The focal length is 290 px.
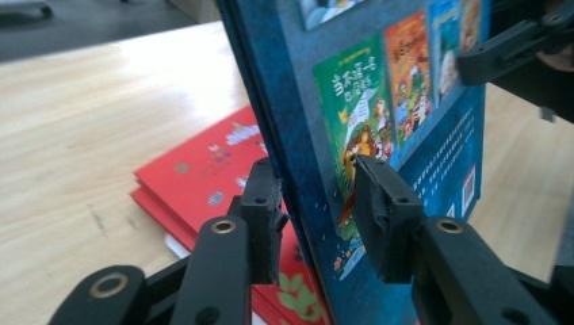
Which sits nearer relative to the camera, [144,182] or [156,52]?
[144,182]

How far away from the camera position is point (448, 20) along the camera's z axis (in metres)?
0.169

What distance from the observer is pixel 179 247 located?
0.235 meters

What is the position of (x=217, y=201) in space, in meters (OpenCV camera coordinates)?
(-0.058, 0.033, 0.248)

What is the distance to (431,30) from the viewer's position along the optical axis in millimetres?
156

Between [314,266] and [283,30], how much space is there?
0.238 ft

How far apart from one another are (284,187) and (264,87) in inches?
1.17

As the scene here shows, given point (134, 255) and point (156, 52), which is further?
point (156, 52)

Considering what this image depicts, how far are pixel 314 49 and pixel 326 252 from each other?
0.064 meters

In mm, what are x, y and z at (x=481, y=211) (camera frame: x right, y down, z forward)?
(226, 58, 336)

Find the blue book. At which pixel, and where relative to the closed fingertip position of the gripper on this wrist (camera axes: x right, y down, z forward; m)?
[406,102], offset (0.049, -0.036, 0.032)

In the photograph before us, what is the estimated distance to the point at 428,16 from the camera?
0.149m

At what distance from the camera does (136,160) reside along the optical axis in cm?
29.8

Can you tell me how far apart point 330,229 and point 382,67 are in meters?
0.066

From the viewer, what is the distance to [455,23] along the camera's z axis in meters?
0.176

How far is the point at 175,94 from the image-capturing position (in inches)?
14.98

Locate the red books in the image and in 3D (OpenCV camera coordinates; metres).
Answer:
[203,168], at (-0.075, 0.006, 0.268)

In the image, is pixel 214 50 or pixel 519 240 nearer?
pixel 519 240

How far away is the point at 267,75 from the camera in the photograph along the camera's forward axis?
75 mm
